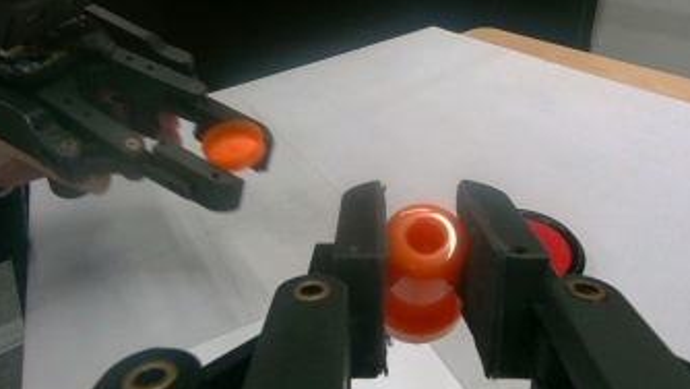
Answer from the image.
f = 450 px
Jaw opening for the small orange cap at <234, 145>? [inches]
1.0
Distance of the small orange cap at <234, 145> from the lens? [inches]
7.7
